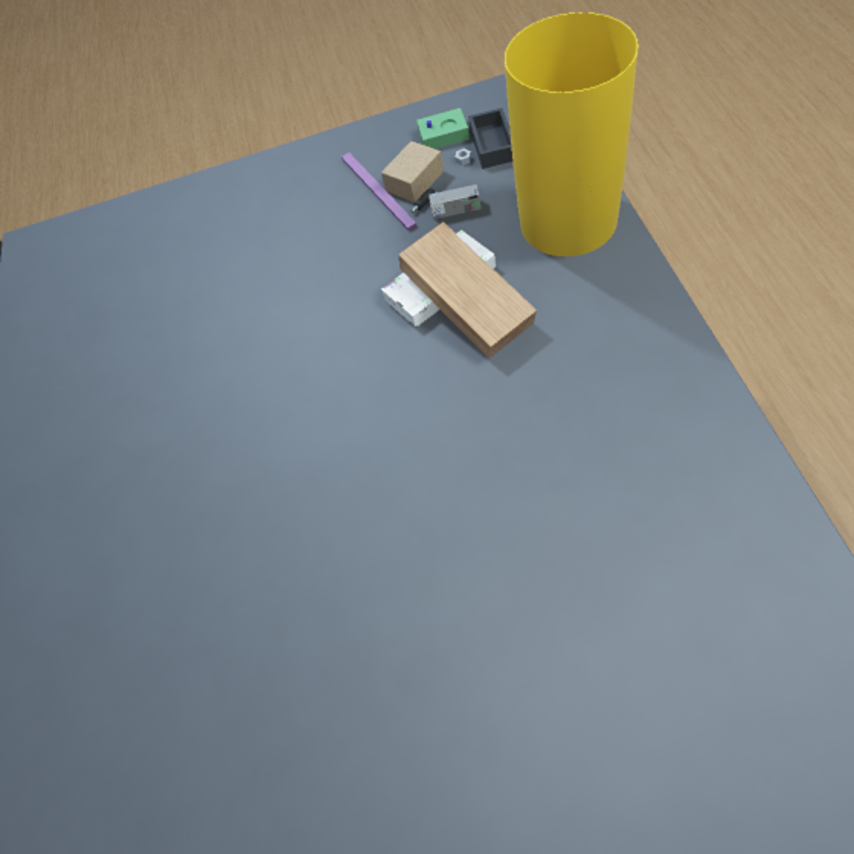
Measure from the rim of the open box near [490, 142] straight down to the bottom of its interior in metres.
0.019
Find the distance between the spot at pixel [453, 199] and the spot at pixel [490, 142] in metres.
0.138
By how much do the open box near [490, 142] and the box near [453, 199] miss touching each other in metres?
0.058
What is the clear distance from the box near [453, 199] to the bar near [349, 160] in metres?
0.024
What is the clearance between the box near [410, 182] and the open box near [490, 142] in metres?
0.050
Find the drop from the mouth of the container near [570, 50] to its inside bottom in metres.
0.220
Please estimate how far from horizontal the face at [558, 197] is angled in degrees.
88
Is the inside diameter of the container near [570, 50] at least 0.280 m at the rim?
nope
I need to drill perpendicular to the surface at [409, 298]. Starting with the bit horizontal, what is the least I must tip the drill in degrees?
89
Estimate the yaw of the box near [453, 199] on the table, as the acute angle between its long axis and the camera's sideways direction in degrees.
7
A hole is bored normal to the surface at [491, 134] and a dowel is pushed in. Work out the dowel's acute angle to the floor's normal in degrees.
0
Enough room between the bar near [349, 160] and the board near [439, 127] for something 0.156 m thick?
nope
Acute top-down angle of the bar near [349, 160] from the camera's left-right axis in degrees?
58
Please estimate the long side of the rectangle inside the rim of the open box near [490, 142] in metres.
0.075
